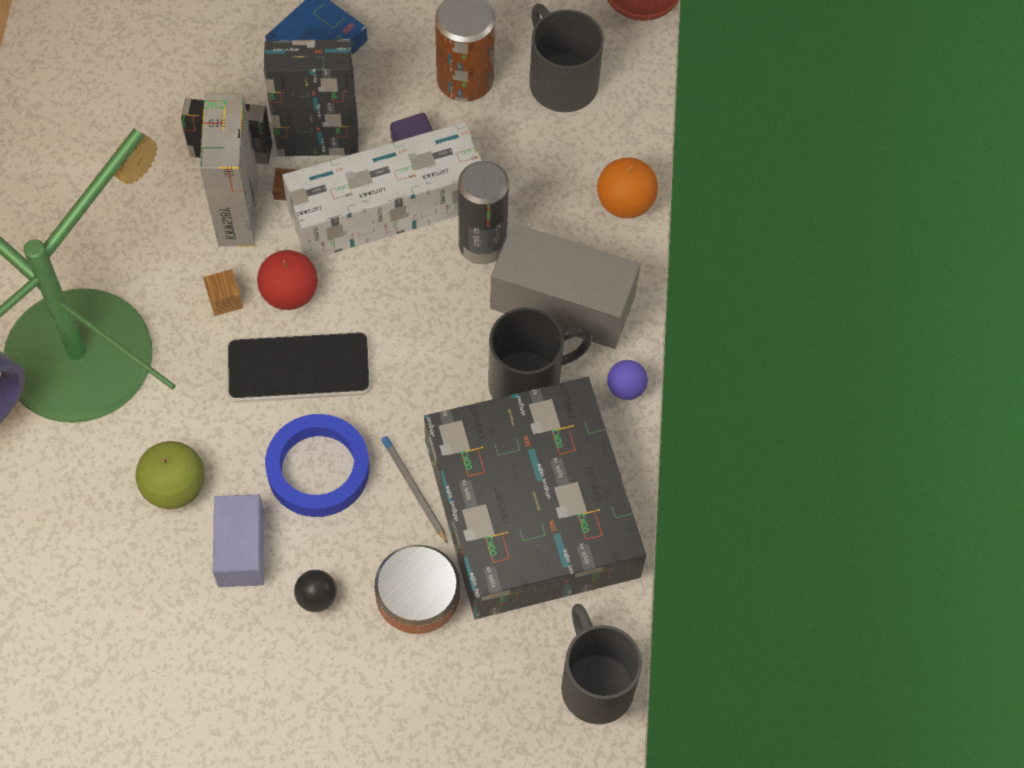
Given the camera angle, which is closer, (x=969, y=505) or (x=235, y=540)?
(x=235, y=540)

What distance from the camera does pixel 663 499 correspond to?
284.3cm

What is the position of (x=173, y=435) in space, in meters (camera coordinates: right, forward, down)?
(-0.354, 1.941, 0.054)

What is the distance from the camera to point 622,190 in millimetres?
2018

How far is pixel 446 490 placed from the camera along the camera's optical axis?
1.849 metres

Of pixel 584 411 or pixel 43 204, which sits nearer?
pixel 584 411

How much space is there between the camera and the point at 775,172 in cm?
310.7

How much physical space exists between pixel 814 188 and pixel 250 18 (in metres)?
1.229

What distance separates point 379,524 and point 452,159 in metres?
0.409

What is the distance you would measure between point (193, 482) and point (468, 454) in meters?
0.278

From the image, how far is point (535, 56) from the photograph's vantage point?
2069 millimetres

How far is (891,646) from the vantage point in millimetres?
2749

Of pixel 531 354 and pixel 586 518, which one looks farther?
pixel 531 354

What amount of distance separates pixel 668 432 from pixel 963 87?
845 millimetres

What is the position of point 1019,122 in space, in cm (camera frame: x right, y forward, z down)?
(86.4, 316.2, -44.5)

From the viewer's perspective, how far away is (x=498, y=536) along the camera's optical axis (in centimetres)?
182.9

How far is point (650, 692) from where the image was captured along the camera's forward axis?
2710 mm
